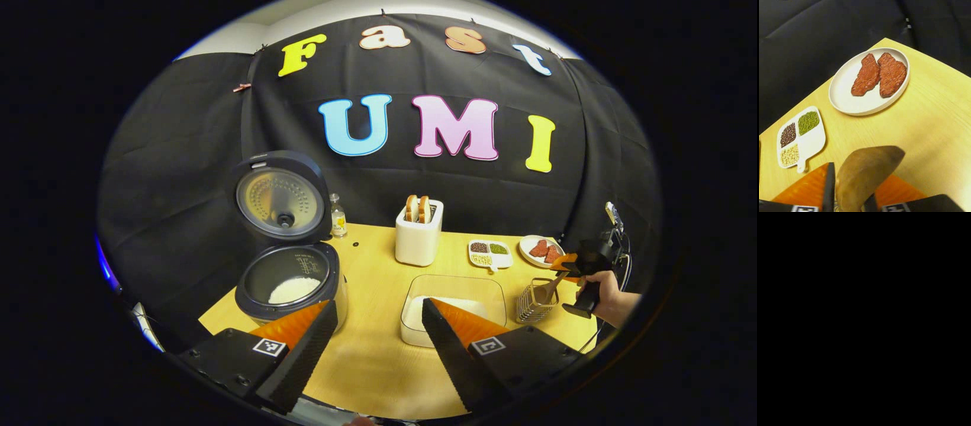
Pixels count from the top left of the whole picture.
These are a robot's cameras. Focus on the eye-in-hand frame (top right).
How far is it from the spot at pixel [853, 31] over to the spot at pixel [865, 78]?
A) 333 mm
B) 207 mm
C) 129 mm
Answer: A
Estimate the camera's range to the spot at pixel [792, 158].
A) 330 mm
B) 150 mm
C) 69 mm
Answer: A
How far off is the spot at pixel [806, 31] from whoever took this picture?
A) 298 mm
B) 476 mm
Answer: B
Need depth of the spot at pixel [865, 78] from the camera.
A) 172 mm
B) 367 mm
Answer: B
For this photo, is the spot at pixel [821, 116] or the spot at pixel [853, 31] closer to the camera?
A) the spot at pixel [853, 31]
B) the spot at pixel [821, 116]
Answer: B
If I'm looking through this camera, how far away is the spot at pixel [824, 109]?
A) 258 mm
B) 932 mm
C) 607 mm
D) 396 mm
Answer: D
